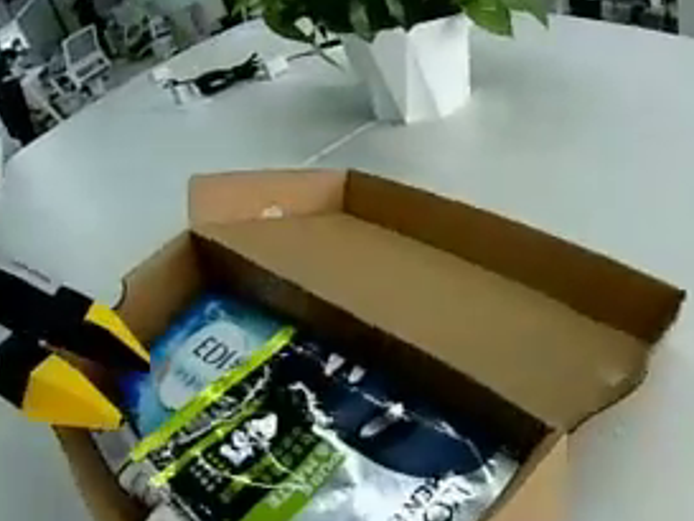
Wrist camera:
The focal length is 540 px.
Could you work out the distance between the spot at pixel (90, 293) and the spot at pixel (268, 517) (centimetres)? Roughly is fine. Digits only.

42

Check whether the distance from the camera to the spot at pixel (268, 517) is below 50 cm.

Yes

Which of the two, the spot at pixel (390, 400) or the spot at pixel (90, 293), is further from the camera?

spot at pixel (90, 293)

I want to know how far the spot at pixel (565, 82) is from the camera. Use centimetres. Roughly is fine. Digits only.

65

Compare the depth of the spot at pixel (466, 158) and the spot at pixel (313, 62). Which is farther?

spot at pixel (313, 62)

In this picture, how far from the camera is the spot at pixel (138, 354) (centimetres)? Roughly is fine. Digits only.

28

